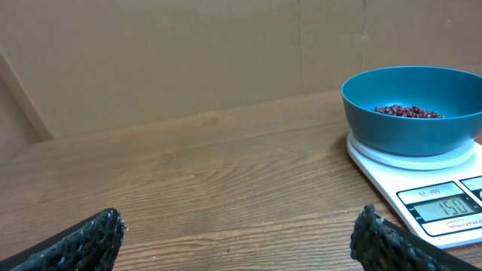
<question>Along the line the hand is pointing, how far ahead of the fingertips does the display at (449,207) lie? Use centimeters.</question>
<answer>12.3</answer>
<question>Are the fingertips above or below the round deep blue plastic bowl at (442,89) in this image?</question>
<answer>below</answer>
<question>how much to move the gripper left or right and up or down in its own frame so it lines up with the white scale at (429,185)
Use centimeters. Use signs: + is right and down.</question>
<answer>+21.2, +9.8</answer>
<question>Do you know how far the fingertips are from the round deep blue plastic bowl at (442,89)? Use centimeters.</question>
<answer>39.2</answer>
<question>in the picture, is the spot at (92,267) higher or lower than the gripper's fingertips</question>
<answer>lower</answer>
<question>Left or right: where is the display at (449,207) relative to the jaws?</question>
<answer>right</answer>
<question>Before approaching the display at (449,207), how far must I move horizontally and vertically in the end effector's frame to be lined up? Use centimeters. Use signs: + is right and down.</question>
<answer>+21.5, +10.4</answer>
